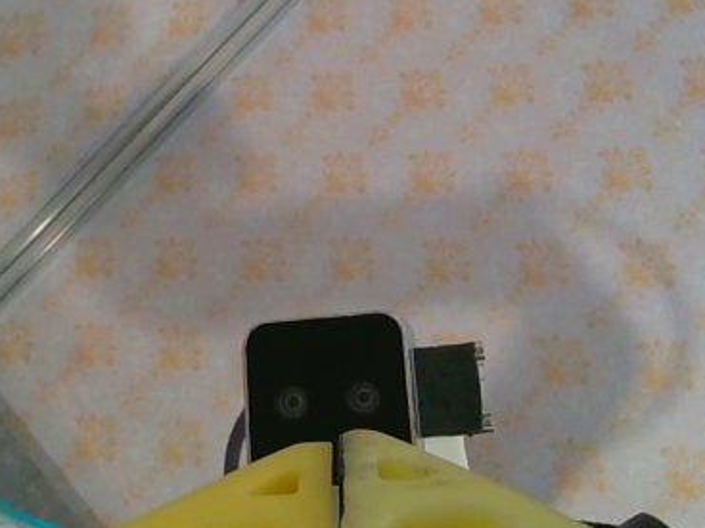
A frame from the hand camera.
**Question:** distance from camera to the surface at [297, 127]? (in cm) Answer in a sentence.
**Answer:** From the viewpoint of this photo, the surface at [297, 127] is 79.5cm away.

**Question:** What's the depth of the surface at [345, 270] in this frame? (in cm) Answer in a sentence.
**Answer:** The estimated depth of the surface at [345, 270] from the camera is 75.7cm.

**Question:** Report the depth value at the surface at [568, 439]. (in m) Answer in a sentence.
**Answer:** The distance between the lens and the surface at [568, 439] is 0.692m.

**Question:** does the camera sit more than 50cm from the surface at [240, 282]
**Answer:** Yep.

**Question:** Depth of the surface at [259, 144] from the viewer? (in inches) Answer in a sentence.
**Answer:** Looking through the camera, the surface at [259, 144] is about 31.4in away.

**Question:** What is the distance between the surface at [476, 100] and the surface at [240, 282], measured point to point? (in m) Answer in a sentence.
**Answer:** Measured point to point, the surface at [476, 100] and the surface at [240, 282] are 0.305m apart.

